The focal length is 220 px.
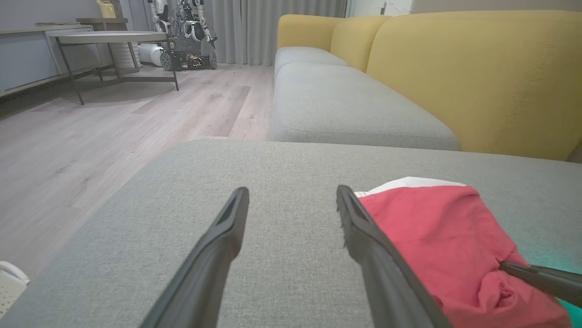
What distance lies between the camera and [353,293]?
0.198 m

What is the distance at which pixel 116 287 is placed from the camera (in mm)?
196

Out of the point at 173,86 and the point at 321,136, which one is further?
the point at 173,86

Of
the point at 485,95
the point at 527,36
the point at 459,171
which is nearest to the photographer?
the point at 459,171

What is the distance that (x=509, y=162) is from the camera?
429mm

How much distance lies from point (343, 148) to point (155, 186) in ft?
1.106

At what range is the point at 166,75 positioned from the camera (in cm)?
253.8

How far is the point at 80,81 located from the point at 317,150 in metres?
2.778

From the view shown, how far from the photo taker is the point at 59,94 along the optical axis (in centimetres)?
177.1

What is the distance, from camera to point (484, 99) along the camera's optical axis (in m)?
0.620

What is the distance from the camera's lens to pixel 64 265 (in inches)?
8.59

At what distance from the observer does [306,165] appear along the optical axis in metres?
0.370

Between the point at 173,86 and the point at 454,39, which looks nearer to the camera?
the point at 454,39

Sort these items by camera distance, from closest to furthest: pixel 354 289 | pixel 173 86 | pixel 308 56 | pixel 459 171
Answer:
pixel 354 289
pixel 459 171
pixel 308 56
pixel 173 86

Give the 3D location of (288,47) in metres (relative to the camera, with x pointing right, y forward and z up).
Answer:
(-0.035, 2.517, 1.445)

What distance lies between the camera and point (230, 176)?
0.337 metres

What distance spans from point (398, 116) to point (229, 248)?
28.47 inches

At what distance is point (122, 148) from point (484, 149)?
1.505m

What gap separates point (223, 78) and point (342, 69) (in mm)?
1739

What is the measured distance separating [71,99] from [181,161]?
2108 mm

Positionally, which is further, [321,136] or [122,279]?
[321,136]

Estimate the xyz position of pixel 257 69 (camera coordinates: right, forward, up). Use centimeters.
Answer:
(-48.1, 312.8, 146.9)

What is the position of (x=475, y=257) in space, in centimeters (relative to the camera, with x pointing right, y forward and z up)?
(16.3, 19.1, -7.4)
